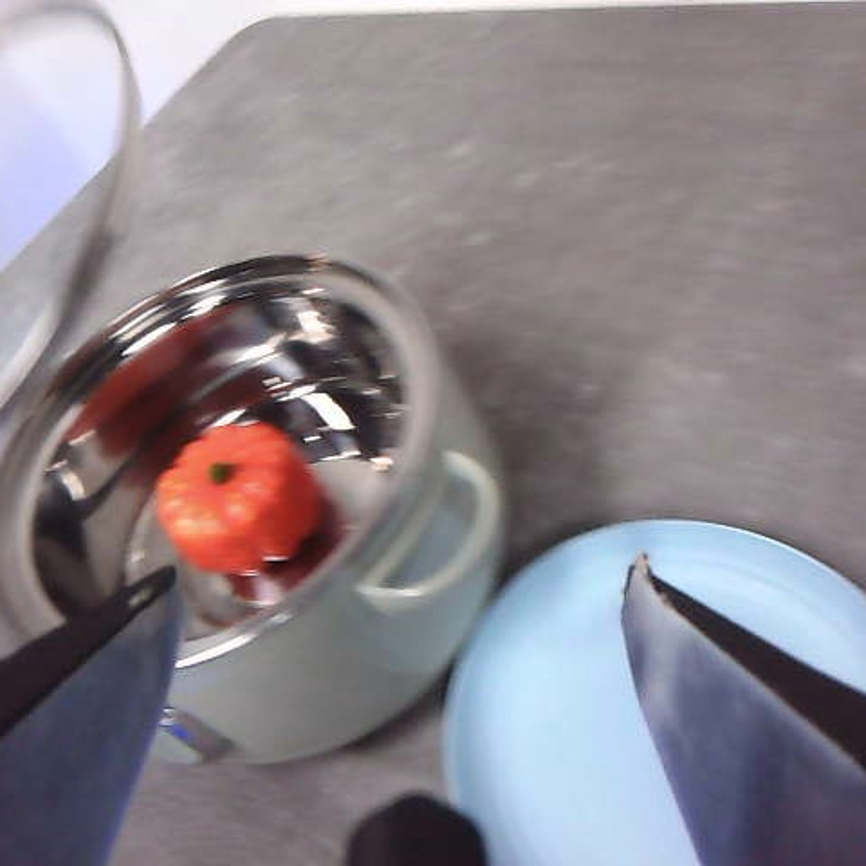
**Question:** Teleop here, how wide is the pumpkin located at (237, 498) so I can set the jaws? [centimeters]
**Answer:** Around 7.6 cm across.

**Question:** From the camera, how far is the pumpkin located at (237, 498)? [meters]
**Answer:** It's roughly 0.388 m from the lens.

